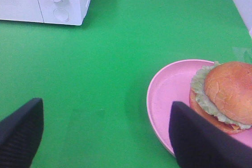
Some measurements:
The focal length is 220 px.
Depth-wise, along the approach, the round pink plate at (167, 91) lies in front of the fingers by 266 mm.
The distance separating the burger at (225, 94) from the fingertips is 273 mm.
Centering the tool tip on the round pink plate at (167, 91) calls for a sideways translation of 115 mm right.
